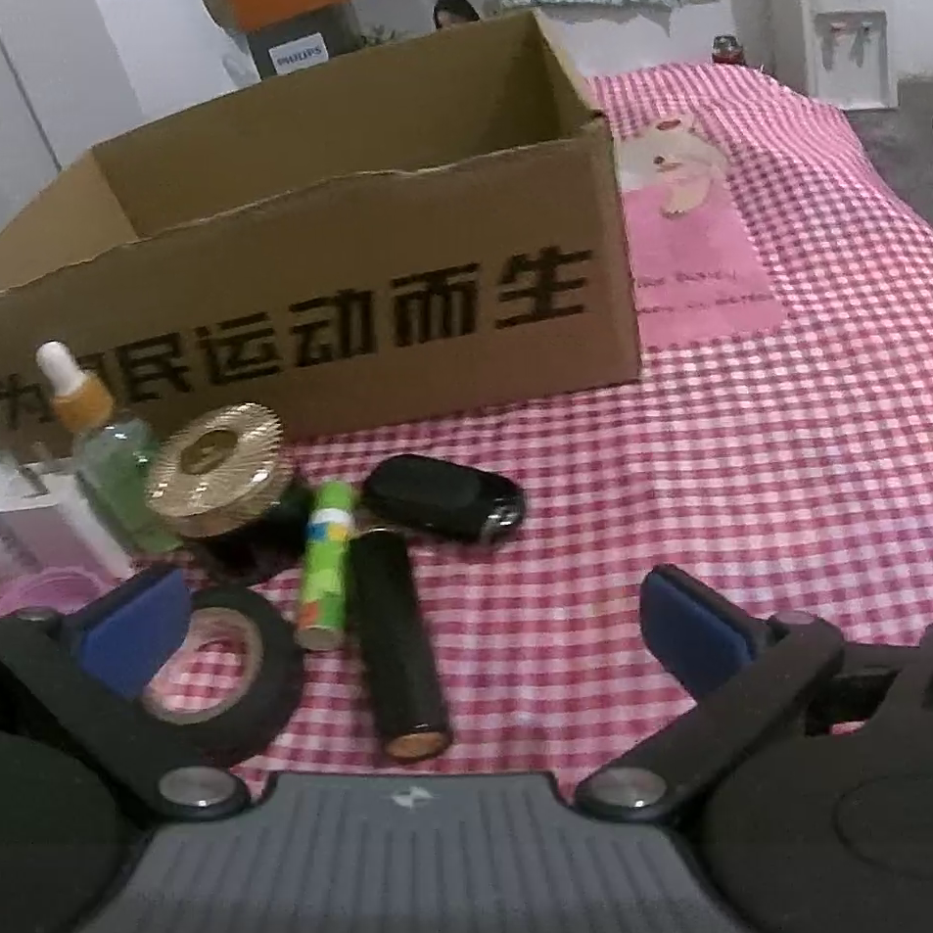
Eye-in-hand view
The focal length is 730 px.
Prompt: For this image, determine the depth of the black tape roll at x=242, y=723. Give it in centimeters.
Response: 20.3 cm

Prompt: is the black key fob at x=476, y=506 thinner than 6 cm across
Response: Yes

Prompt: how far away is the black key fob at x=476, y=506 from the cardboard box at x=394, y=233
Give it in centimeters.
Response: 9.6 cm

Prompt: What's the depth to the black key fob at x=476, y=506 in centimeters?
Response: 24.0 cm

